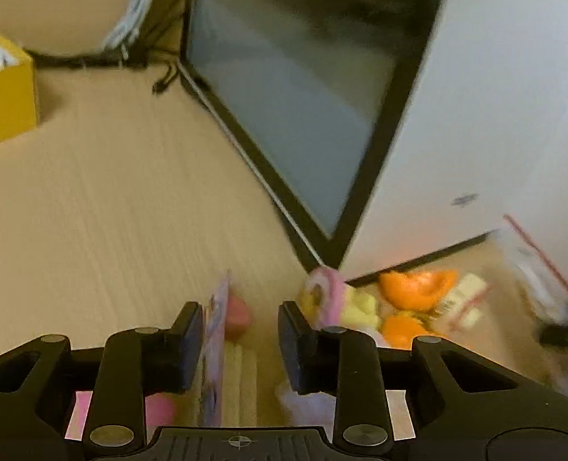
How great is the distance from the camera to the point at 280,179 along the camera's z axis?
337mm

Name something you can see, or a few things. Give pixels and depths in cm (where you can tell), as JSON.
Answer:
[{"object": "flat pink packet", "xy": [214, 345]}, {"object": "white computer case", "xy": [495, 58], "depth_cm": 18.3}]

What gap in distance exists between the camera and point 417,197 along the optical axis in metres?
0.247

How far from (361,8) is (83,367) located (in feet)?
0.699

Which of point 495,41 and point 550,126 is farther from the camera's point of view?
point 550,126

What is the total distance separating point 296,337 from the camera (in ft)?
0.358

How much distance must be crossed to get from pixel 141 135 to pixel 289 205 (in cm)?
18.7

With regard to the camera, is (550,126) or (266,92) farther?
(266,92)

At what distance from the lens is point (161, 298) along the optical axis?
0.282 meters

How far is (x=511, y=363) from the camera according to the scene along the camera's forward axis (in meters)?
0.300

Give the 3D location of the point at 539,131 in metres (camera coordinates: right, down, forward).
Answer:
(0.174, -0.063, 0.247)

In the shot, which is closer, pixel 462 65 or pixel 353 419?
pixel 353 419

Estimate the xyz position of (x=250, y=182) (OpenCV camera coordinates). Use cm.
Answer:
(-3.1, -4.5, 39.6)

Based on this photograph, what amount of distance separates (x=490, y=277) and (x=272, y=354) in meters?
0.224

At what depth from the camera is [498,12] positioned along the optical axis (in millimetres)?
163

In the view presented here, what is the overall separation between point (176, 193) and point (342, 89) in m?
0.182

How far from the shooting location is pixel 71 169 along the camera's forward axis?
353 mm

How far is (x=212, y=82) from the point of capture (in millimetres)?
441
